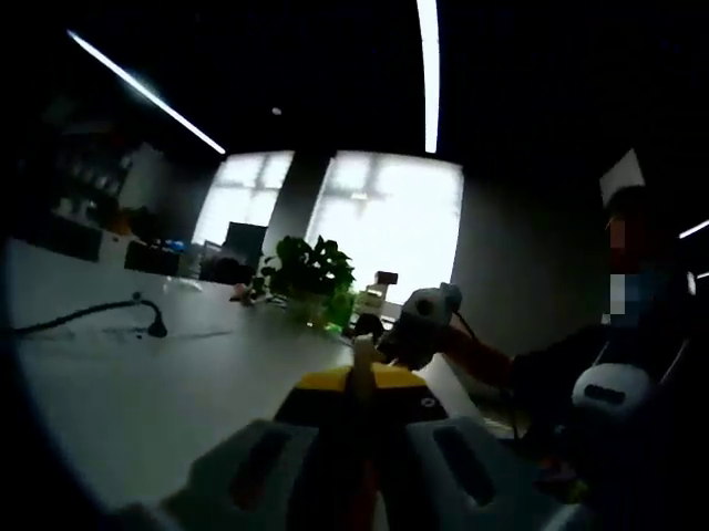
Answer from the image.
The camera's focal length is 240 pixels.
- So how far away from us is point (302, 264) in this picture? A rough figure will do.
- 95cm
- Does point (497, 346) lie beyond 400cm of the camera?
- no
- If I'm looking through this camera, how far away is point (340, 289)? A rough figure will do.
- 96cm
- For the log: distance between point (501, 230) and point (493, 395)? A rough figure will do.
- 185cm
